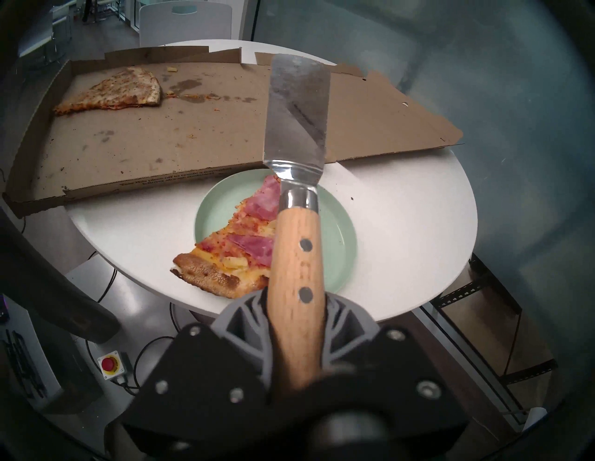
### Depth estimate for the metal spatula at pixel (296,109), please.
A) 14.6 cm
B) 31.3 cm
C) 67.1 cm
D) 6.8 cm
A

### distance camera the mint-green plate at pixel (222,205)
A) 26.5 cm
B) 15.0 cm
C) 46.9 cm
A

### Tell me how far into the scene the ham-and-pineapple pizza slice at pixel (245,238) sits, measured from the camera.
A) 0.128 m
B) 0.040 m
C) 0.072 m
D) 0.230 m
D

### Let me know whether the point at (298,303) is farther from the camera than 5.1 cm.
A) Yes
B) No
A

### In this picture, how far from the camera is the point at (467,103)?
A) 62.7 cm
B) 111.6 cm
A

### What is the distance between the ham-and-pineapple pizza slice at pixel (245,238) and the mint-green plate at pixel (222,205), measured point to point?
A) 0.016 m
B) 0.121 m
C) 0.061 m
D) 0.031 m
C

